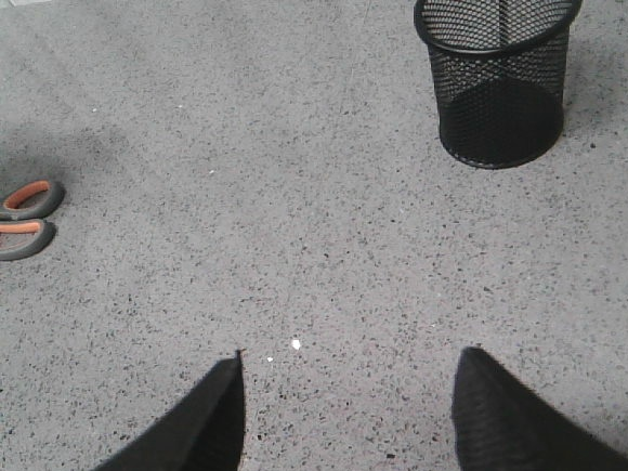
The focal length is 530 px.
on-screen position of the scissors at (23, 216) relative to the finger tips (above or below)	Above.
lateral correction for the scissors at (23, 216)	Left.
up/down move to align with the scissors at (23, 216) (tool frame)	58 mm down.
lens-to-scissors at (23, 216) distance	437 mm.
